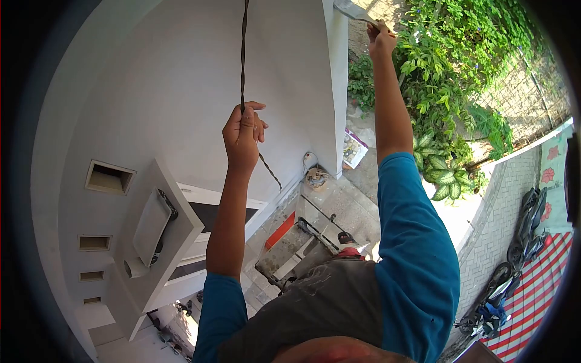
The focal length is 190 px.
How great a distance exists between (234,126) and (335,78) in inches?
22.79

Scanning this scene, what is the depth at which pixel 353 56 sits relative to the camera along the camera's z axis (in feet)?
7.712

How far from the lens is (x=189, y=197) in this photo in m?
0.957

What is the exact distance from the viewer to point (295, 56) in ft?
2.277

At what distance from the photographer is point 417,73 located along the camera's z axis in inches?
59.09

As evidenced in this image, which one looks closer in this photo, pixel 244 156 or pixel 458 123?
pixel 244 156

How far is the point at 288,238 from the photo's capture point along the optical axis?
0.709 m

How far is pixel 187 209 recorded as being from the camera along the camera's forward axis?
585mm

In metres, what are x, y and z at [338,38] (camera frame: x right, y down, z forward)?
(0.144, -0.471, 0.476)

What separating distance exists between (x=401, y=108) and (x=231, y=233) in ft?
1.530

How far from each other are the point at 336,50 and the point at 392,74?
0.265 metres

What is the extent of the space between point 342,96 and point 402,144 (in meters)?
0.596

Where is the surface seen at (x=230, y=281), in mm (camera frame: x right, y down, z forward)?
(-143, 224, 347)

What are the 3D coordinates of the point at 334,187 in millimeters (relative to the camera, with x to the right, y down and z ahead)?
(545, 110, 2564)

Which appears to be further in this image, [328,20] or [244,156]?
[328,20]

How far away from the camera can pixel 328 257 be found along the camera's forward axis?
26.29 inches

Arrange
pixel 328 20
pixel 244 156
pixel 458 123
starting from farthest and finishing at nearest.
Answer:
pixel 458 123
pixel 328 20
pixel 244 156

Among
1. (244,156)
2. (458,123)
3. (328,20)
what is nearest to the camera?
(244,156)

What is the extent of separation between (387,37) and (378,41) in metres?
0.034

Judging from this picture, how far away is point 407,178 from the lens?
280mm

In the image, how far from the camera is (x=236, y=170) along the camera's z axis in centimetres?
31.4

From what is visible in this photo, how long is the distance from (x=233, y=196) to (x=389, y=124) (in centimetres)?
36.8
